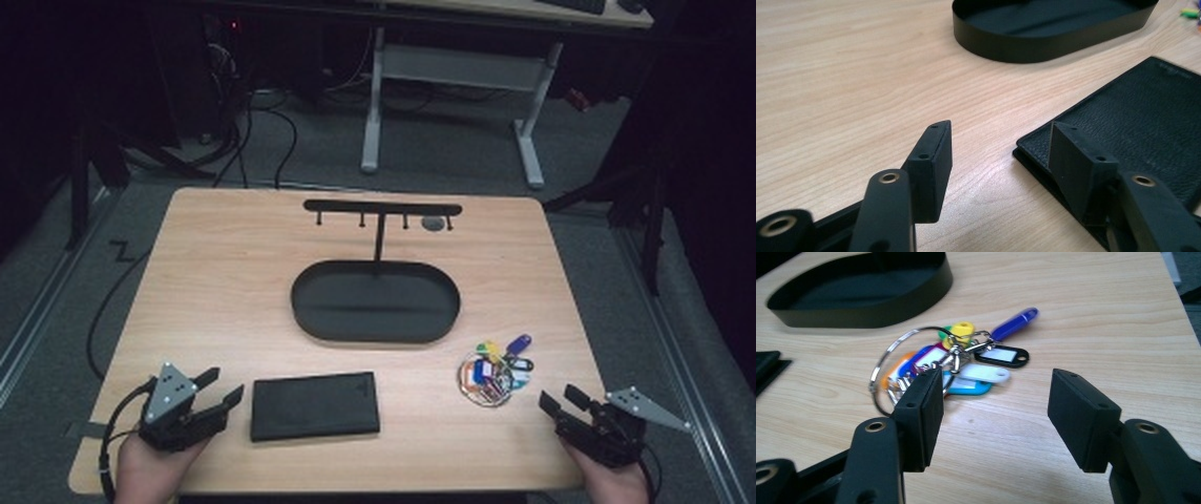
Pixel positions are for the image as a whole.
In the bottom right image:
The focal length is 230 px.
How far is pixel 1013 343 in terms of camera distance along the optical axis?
0.647 feet

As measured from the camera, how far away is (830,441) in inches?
6.84

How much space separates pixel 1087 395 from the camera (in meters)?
0.08

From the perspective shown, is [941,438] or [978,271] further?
[978,271]

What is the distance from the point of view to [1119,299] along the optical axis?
20.4cm

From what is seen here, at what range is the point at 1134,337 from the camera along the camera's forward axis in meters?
0.17

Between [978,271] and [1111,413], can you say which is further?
[978,271]

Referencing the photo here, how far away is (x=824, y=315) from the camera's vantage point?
0.28m

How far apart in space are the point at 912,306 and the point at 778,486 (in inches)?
9.11

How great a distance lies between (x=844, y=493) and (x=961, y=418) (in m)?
0.12

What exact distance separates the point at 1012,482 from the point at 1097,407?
0.08 m

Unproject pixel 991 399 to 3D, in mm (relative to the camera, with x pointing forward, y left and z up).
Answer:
(165, -10, -16)

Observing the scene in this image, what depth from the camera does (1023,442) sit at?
0.457 feet

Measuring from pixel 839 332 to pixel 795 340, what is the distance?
0.07 metres

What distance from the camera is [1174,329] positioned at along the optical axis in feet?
0.56

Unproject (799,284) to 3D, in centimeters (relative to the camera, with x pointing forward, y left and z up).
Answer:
(38.6, 30.4, 15.8)

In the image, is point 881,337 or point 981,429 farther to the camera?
point 881,337
